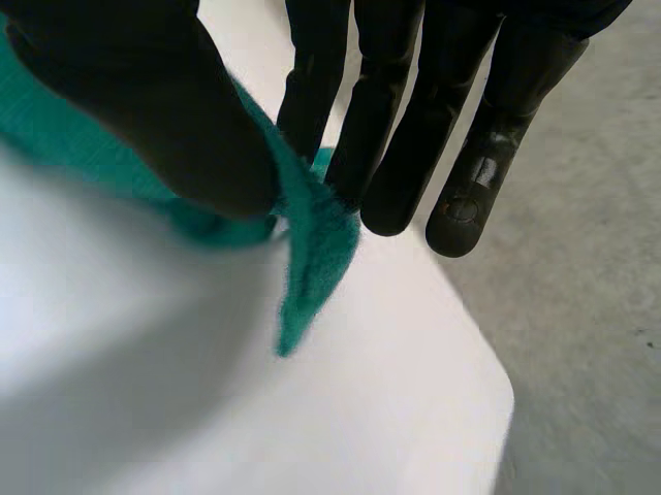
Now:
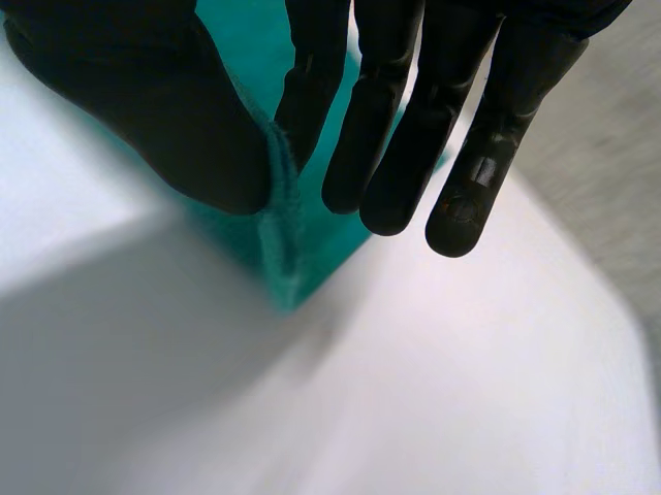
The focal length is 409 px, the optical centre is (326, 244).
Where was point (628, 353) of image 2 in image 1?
[492, 415]
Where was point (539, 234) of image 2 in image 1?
[439, 310]
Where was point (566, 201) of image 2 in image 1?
[468, 284]
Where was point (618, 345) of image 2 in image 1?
[483, 408]
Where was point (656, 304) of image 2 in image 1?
[530, 377]
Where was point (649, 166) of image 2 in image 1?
[527, 267]
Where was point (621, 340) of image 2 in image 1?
[488, 404]
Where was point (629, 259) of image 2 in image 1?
[512, 338]
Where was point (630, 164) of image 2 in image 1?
[514, 263]
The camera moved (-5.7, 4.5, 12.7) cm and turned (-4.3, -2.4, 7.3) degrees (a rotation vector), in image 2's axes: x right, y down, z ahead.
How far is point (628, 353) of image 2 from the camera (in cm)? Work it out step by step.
Match in image 1: (492, 415)
Lens distortion: small
Corrected for the turn = (492, 415) rotated by (4.3, 2.4, -7.3) degrees = (526, 360)
Disparity in x = 526 - 628 = -102 px
Pixels from centre = 526 - 326 = 200 px
Depth = (focal length · move right - pixels from centre · move ahead) / disparity = (409 · (-5.7) - 200 · 12.7) / (-102) = (-2331.3 - 2540) / (-102) = -4871.3 / (-102) = 47.8 cm
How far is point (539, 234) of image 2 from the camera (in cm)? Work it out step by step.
Match in image 1: (439, 310)
Lens distortion: small
Corrected for the turn = (439, 310) rotated by (4.3, 2.4, -7.3) degrees = (462, 264)
Disparity in x = 462 - 539 = -77 px
Pixels from centre = 462 - 326 = 136 px
Depth = (focal length · move right - pixels from centre · move ahead) / disparity = (409 · (-5.7) - 136 · 12.7) / (-77) = (-2331.3 - 1727.2) / (-77) = -4058.5 / (-77) = 52.7 cm
